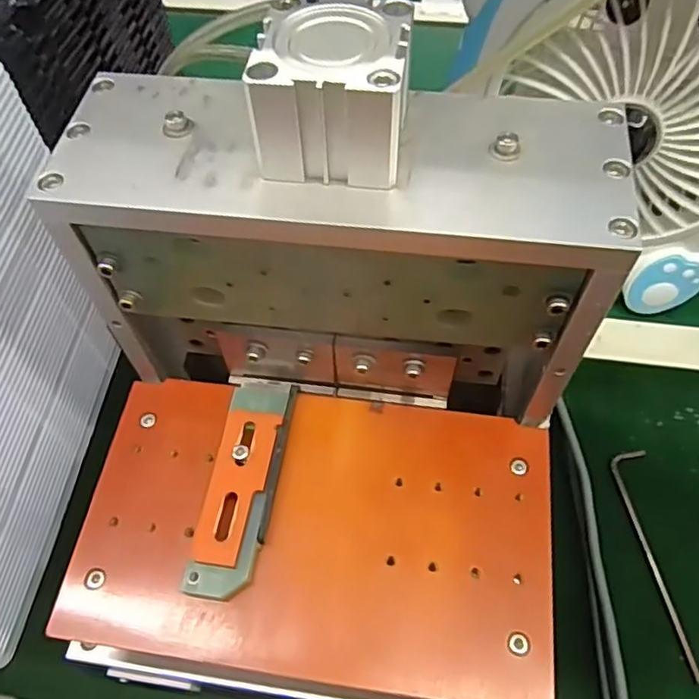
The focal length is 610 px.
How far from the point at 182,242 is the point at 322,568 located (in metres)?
0.160

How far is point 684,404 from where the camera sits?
45.1 cm

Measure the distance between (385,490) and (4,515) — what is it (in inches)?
8.96

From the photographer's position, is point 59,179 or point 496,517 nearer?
point 59,179

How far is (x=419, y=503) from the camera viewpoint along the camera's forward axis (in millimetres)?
302

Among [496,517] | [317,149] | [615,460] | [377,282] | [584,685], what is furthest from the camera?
[615,460]

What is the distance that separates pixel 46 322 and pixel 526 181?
301mm

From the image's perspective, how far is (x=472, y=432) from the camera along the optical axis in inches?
12.72

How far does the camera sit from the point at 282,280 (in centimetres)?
25.9

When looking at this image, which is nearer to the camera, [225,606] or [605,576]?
[225,606]

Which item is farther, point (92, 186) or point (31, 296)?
point (31, 296)

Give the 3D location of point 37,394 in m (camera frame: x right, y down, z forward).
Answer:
(-0.195, 0.028, 0.376)

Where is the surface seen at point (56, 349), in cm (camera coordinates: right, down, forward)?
(-19.2, 0.0, 39.6)

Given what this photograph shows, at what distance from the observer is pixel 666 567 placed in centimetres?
38.4

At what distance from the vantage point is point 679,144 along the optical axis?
399mm

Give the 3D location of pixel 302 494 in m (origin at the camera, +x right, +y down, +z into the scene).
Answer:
(-0.023, 0.073, 0.300)

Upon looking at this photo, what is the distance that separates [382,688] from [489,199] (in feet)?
0.699

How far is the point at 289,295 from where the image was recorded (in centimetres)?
26.7

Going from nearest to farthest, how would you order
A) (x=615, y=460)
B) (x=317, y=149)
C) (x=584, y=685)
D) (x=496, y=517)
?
(x=317, y=149)
(x=496, y=517)
(x=584, y=685)
(x=615, y=460)

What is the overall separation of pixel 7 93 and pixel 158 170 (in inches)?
6.49

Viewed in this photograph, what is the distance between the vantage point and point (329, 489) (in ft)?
0.994

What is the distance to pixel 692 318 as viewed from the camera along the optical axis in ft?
1.692

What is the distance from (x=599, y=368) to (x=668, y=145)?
15.7 cm
